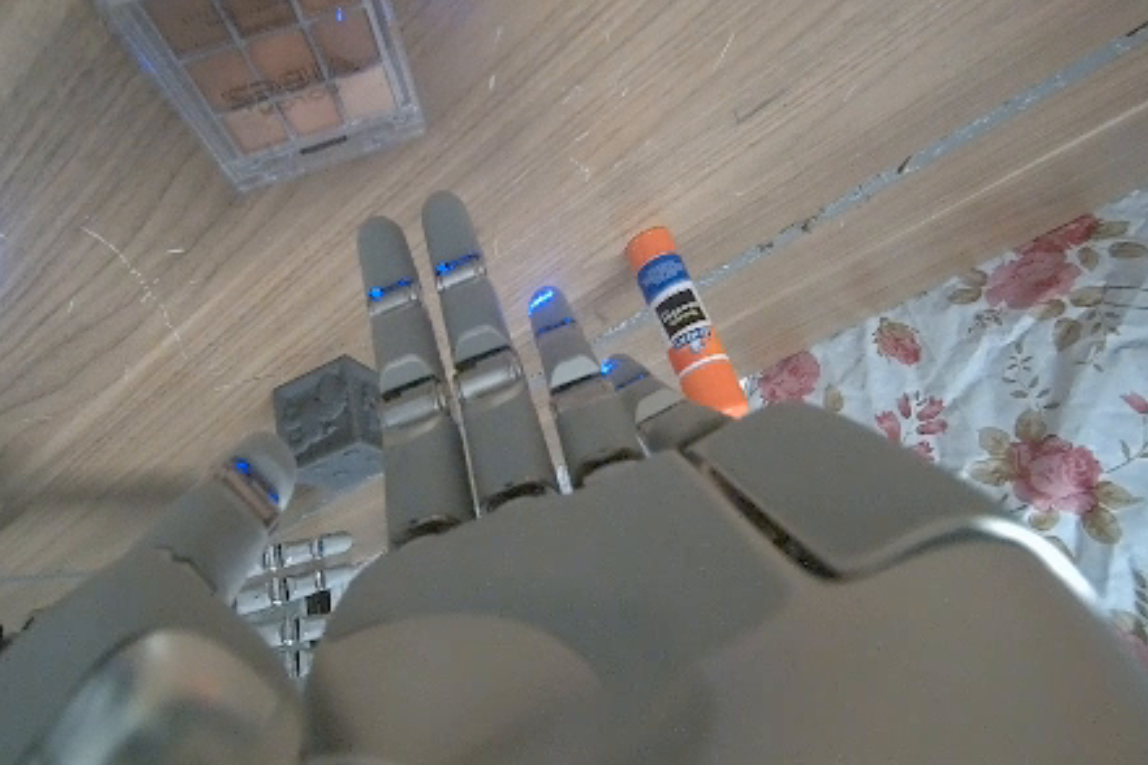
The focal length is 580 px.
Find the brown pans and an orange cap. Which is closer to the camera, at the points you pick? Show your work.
Brown pans: at (264, 74), depth ≈ 18.0 cm
Orange cap: at (714, 386), depth ≈ 29.0 cm
Comparison: 18.0 < 29.0
Closer to the camera: brown pans
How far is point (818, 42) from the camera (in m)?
0.243
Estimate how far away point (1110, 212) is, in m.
0.492
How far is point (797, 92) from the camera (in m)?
0.265
